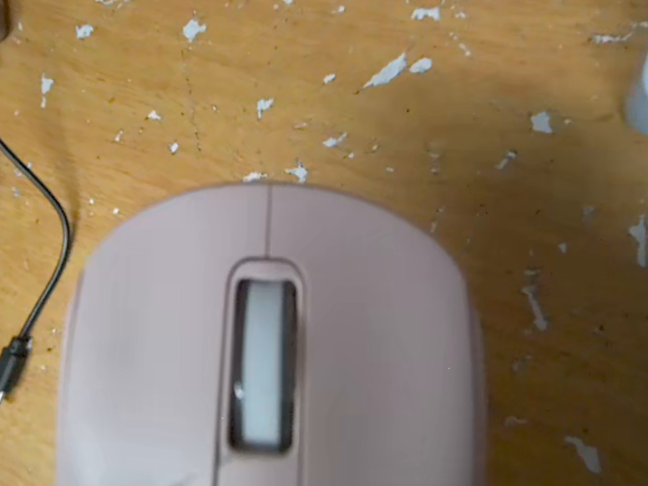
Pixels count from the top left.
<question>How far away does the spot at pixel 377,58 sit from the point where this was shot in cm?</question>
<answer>Approximately 17.8cm.</answer>
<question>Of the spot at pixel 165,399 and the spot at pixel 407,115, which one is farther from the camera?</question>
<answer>The spot at pixel 407,115.</answer>
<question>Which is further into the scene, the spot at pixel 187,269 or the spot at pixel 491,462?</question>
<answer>The spot at pixel 491,462.</answer>
